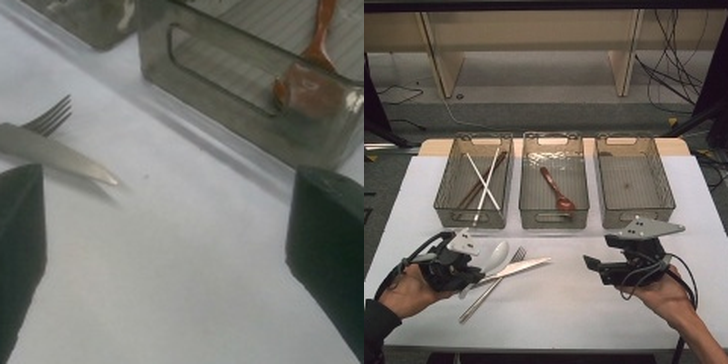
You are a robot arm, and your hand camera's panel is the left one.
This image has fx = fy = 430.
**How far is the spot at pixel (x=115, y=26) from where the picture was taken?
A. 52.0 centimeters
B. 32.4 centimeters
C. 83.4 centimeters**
B.

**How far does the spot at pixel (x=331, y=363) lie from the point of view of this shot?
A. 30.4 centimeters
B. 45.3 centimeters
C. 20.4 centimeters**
C.

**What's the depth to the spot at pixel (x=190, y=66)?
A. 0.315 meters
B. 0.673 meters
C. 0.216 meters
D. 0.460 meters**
A.

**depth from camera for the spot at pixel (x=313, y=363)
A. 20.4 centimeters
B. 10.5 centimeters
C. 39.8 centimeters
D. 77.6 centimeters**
A.

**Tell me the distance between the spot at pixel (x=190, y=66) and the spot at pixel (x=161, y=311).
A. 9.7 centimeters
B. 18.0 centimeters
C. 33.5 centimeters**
B.

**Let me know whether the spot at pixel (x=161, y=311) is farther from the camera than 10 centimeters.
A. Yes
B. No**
A.

